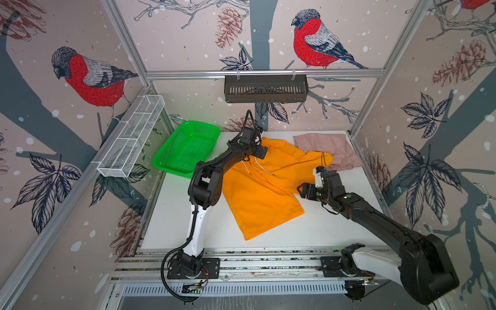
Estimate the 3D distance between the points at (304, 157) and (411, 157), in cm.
46.0
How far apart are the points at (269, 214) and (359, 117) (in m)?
0.81
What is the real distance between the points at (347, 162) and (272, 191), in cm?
47.0
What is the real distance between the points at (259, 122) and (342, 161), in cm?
54.5
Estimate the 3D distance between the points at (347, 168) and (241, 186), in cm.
59.5
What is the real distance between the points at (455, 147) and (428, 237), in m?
0.38
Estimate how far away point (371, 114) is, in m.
1.10
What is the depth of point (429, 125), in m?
0.70
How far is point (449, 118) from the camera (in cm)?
62.9
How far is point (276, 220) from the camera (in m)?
0.86
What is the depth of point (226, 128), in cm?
124.7
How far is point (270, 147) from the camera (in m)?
1.14
